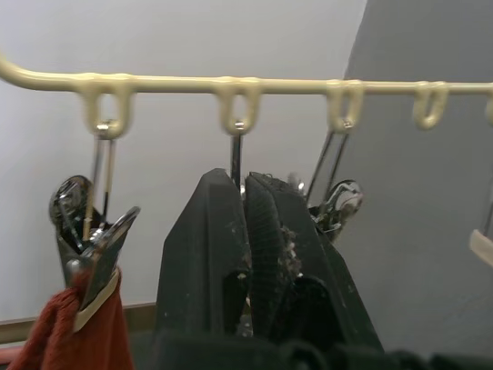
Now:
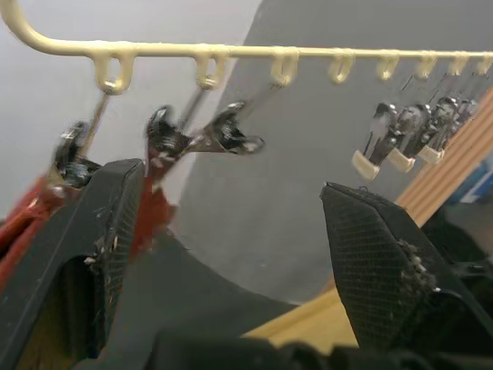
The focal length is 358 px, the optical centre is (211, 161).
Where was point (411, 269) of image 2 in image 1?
on the gripper
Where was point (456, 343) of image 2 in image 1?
on the gripper
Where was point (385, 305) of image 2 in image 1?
on the gripper
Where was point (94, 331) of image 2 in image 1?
on the gripper
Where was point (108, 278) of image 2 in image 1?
on the gripper
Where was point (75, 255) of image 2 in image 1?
on the gripper
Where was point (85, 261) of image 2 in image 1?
on the gripper
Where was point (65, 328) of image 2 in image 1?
on the gripper
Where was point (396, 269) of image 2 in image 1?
on the gripper
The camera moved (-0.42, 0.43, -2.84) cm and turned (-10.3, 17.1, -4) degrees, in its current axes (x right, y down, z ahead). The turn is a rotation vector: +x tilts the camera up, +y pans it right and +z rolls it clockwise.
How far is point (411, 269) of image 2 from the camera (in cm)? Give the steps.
In image 1: it moves with the camera, so can't triangulate
Depth by eye: about 6.6 cm
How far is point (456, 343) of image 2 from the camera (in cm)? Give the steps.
In image 1: it moves with the camera, so can't triangulate
Depth by eye: about 6.1 cm
